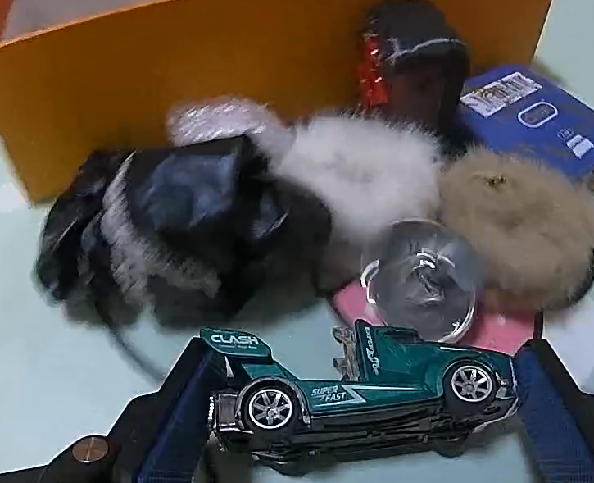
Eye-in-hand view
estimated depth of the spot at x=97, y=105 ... 16.0cm
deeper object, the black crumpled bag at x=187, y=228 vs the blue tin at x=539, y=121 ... The blue tin
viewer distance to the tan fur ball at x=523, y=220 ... 13.7cm
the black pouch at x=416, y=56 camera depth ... 14.2cm
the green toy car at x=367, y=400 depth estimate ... 10.0cm
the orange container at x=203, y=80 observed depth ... 16.7cm
